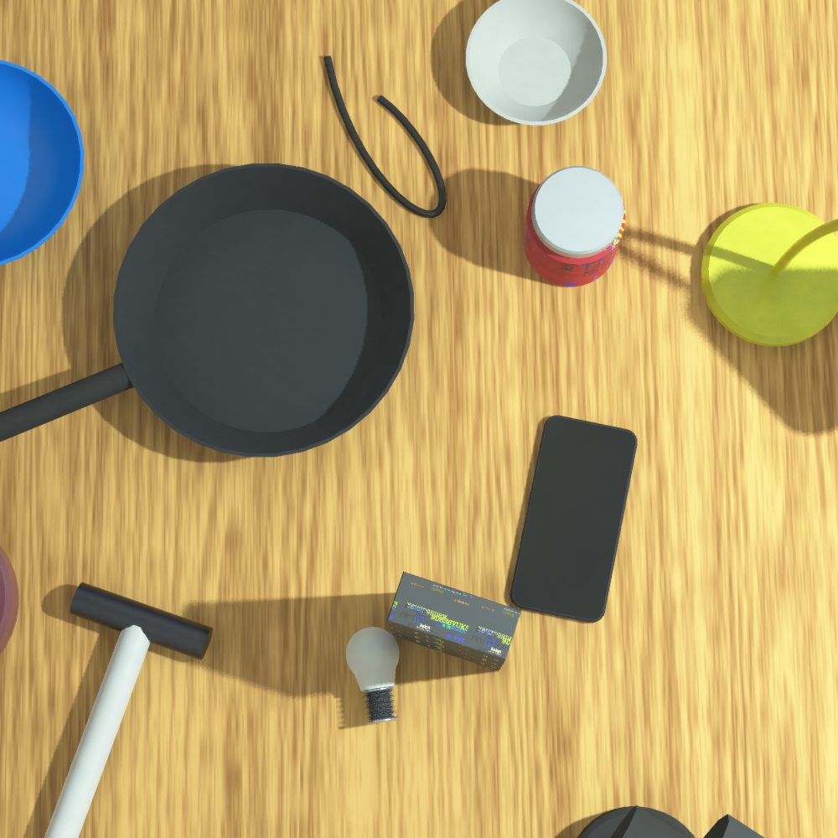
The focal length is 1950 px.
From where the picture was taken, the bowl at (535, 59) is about 1.62m away.
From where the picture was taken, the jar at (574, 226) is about 1.50m away.
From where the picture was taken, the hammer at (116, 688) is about 1.51m away.
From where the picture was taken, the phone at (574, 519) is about 1.55m away.
